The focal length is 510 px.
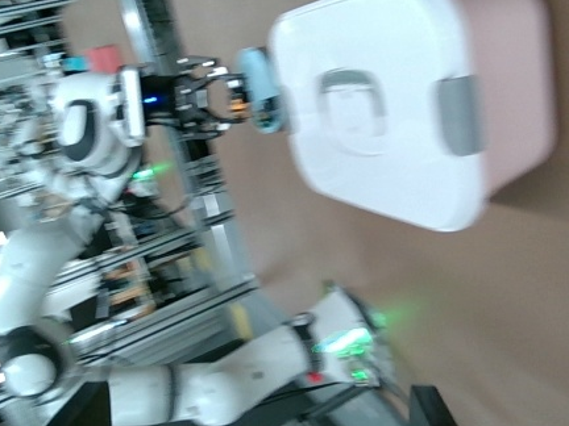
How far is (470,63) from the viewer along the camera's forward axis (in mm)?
397

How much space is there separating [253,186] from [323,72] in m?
0.84

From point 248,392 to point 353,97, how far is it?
2.028ft

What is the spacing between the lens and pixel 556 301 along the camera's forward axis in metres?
0.59

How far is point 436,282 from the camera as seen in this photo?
791mm

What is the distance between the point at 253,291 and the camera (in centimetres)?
171.9

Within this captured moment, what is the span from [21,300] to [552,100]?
74.4cm

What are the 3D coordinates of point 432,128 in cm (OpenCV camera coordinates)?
(13.0, -7.4, 44.2)

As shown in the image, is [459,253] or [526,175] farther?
[459,253]

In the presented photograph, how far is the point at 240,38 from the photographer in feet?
3.66

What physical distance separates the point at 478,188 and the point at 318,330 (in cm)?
69.3

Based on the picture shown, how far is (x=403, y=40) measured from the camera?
430 millimetres

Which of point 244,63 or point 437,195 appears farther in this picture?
point 244,63

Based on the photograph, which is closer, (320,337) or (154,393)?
(154,393)

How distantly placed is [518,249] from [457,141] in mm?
266

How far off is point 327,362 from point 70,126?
0.69 meters

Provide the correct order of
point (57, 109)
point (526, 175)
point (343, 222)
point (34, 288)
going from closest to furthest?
1. point (526, 175)
2. point (57, 109)
3. point (34, 288)
4. point (343, 222)

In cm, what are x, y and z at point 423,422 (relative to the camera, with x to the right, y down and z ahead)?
(3.6, 5.4, 12.9)

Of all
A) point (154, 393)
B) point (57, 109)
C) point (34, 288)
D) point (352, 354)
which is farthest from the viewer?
point (352, 354)

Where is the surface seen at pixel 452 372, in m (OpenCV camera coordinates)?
(0.280, 0.267, 0.840)

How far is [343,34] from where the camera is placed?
1.663 feet

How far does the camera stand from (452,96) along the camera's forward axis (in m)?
0.40

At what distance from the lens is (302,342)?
41.12 inches
